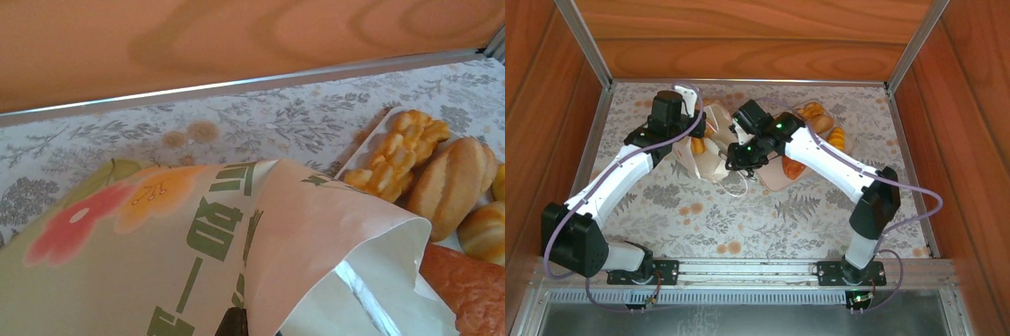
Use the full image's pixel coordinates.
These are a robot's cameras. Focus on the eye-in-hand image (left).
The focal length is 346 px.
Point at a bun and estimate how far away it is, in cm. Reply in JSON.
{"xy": [452, 185], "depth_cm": 39.2}
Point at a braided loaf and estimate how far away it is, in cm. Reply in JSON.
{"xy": [399, 150], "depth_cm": 44.1}
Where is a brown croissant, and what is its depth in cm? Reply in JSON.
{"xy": [478, 308], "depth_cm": 32.3}
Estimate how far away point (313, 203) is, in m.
0.11
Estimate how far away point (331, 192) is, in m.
0.11
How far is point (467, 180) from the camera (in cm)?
39.5
